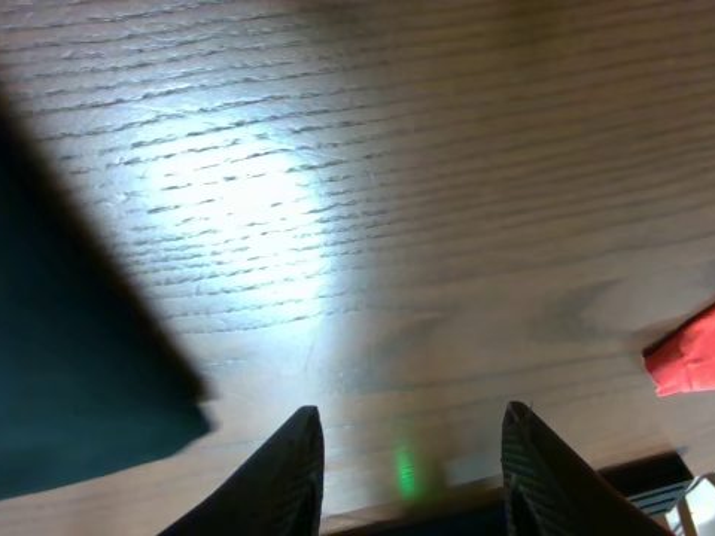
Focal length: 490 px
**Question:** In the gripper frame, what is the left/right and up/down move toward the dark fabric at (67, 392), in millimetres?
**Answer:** Left: 130mm, down: 48mm

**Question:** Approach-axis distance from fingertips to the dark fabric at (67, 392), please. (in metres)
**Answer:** 0.073m

